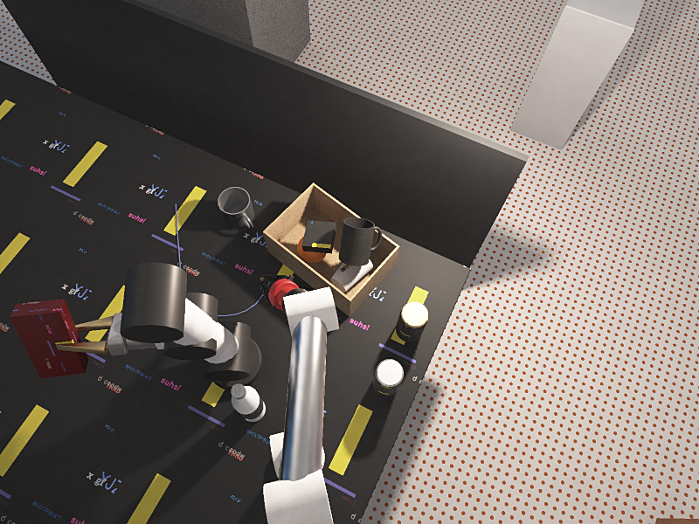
What distance is the bottle at pixel (247, 403) from the camera at? (in cm) Digits only.

120

Who's closer to the camera, the mug at pixel (357, 241) or the spot at pixel (314, 205)?

mug at pixel (357, 241)

What is the distance between the camera and the cup at pixel (349, 276)? (in cm) Digits only.

144

What distance separates the jar at pixel (411, 321) from the camera? (in cm) Digits only.

133

Looking at this photo, what's the depth of the spot at pixel (149, 210)? (in cm) Digits only.

159

Depth check: which is nearer the camera, the spot at pixel (381, 277) or the spot at pixel (172, 75)?

spot at pixel (381, 277)

